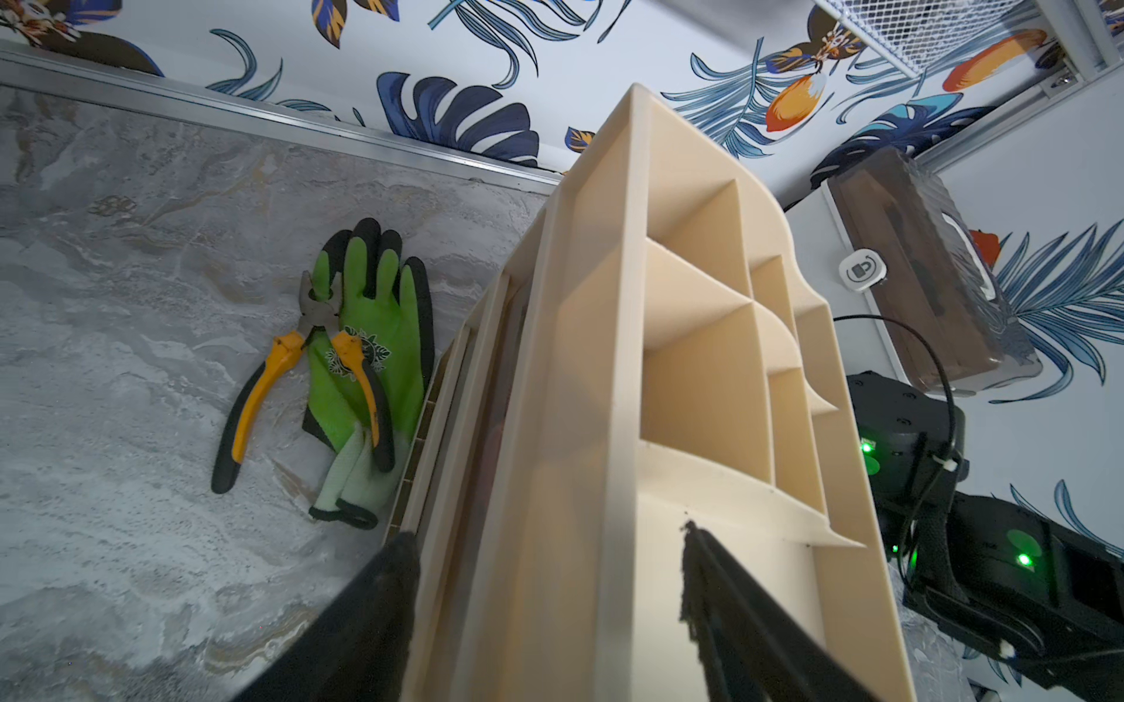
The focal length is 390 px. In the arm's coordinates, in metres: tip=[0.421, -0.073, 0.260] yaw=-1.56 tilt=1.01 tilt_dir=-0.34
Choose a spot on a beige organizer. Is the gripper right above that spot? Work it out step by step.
Beige organizer: at (634, 420)
Going straight down, the gripper lands at: (554, 553)
Error right in the picture ≈ 0.006 m
Error up in the picture ≈ 0.025 m
Picture right, in the arm's axes = (cos(yaw), sin(yaw)) = (cos(-1.56), sin(-1.56)) = (0.011, -1.000)
Picture up, in the arm's axes = (-sin(yaw), cos(yaw)) = (1.000, 0.011)
Move = error right * picture right + error up * picture up = 0.006 * (0.011, -1.000) + 0.025 * (1.000, 0.011) = (0.025, -0.006) m
Goal = tip + move = (0.421, -0.073) + (0.025, -0.006) = (0.446, -0.079) m
Distance to move = sqrt(0.025^2 + (-0.006)^2) = 0.026 m
Lined up (within 0.02 m)? 0.026 >= 0.02, so no
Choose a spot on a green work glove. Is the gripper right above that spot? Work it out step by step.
Green work glove: at (388, 310)
Going straight down, the gripper lands at: (554, 553)
Error right in the picture ≈ -0.035 m
Error up in the picture ≈ 0.167 m
Picture right, in the arm's axes = (cos(yaw), sin(yaw)) = (cos(-1.56), sin(-1.56)) = (0.011, -1.000)
Picture up, in the arm's axes = (-sin(yaw), cos(yaw)) = (1.000, 0.011)
Move = error right * picture right + error up * picture up = -0.035 * (0.011, -1.000) + 0.167 * (1.000, 0.011) = (0.167, 0.037) m
Goal = tip + move = (0.421, -0.073) + (0.167, 0.037) = (0.588, -0.036) m
Distance to move = sqrt(0.167^2 + 0.037^2) = 0.171 m
Lined up (within 0.02 m)? 0.171 >= 0.02, so no
